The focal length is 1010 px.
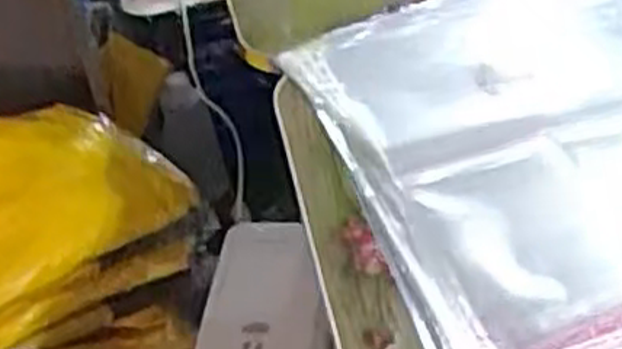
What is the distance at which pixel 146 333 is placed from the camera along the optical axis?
109.9cm

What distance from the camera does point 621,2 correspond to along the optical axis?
87.5cm

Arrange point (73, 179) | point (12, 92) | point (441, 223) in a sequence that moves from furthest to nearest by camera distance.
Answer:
point (12, 92) > point (73, 179) > point (441, 223)

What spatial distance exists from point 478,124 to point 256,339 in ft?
1.177

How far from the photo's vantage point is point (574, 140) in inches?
28.11

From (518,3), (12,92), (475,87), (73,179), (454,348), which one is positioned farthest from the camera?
(12,92)

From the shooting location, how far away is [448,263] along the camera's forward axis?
63.4 centimetres

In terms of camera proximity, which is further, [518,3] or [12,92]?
[12,92]

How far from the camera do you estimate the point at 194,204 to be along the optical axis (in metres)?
1.063

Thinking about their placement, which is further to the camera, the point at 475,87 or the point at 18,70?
the point at 18,70

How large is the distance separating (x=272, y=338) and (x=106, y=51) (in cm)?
45.3

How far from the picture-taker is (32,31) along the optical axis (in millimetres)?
1075

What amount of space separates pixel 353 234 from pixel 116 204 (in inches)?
15.86

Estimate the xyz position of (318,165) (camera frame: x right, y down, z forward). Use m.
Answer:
(0.006, -0.007, 0.745)

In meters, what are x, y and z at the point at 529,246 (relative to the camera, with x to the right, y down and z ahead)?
(0.139, 0.046, 0.637)

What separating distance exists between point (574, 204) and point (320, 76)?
0.226 meters

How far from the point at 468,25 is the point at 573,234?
10.46 inches

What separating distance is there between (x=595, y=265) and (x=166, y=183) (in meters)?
0.523

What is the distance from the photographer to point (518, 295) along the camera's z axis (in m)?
0.605

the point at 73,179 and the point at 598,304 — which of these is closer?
the point at 598,304

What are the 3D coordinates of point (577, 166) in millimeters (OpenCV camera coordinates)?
(185, -5, 694)

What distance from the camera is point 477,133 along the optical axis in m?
0.747

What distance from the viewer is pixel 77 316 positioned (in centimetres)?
98.7
